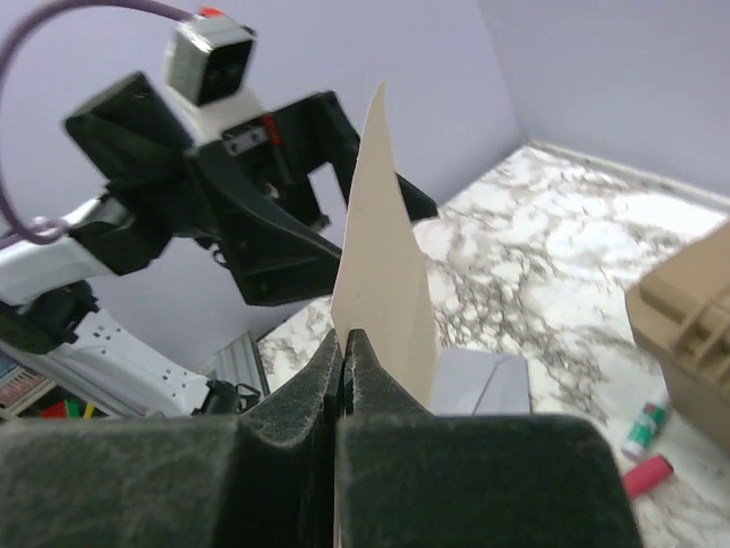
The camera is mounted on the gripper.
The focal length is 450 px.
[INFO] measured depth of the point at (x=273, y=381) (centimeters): 83.2
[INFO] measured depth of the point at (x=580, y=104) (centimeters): 77.5
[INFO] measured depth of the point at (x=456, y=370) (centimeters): 64.7
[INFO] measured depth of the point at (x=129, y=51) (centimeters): 66.7
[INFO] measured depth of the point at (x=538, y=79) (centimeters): 83.0
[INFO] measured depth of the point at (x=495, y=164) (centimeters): 101.4
